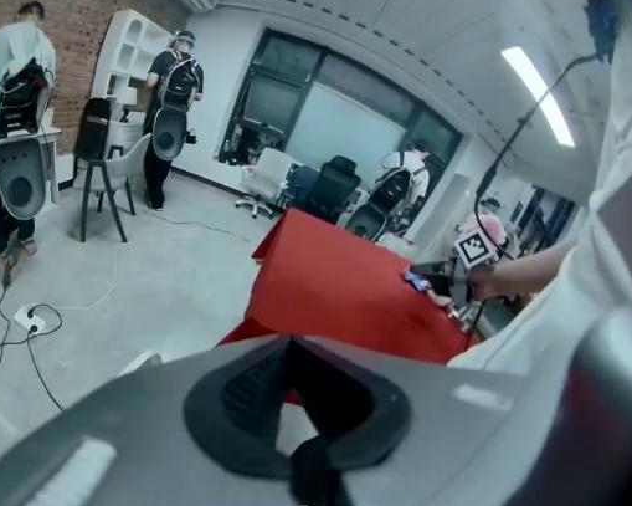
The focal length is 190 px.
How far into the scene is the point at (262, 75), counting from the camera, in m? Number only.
2.035
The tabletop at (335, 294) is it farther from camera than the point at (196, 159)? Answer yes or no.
no
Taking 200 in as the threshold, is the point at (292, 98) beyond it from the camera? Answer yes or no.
no
